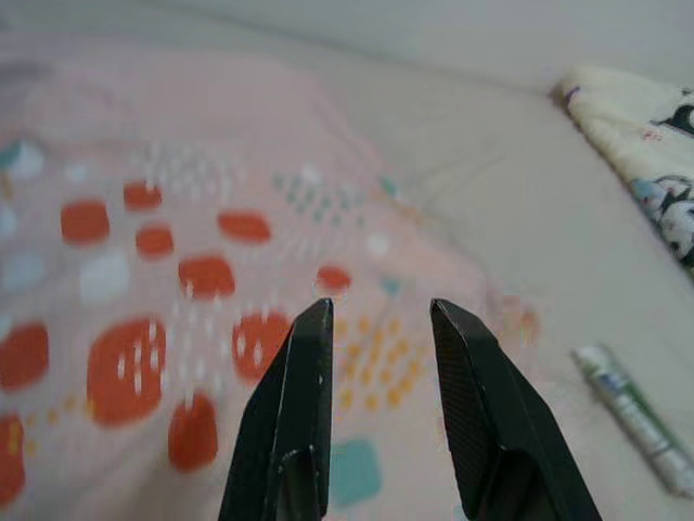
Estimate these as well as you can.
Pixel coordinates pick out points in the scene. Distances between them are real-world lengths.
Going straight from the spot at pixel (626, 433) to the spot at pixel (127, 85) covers 54.1 cm.
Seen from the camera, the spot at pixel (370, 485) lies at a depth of 19.0 cm.
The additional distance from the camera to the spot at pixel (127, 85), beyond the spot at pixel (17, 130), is 4.9 cm.
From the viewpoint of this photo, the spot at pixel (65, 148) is 29.1 cm away.
